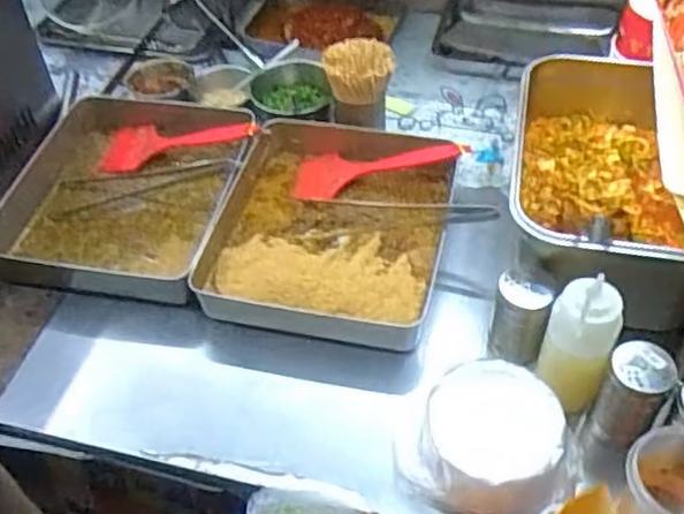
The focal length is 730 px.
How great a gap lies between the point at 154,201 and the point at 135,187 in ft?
0.13

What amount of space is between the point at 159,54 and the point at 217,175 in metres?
0.39

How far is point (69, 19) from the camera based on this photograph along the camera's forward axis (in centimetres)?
131.6

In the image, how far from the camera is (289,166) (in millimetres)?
1066

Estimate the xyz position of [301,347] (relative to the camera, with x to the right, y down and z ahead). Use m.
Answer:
(-0.048, 0.107, 0.866)

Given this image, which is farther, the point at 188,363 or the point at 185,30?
the point at 185,30

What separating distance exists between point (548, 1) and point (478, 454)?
943mm

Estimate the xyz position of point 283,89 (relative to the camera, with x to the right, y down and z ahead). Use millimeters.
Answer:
(-93, -267, 1170)

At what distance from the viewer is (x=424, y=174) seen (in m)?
1.04

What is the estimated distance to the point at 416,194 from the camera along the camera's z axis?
3.387ft

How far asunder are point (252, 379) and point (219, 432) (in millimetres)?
72

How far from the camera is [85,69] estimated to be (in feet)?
4.17

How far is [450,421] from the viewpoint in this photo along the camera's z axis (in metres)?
0.71

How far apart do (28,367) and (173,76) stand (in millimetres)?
568

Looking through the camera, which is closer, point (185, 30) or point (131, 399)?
point (131, 399)

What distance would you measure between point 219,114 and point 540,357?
0.59 m

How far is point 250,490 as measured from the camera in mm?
746

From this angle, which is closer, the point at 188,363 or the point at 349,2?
the point at 188,363

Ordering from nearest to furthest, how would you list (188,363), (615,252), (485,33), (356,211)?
1. (615,252)
2. (188,363)
3. (356,211)
4. (485,33)

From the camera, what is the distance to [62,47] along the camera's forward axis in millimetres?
1308

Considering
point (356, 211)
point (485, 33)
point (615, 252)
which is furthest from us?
point (485, 33)

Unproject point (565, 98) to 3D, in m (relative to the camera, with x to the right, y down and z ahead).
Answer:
(0.312, -0.220, 1.022)

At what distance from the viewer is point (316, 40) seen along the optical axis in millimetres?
1288
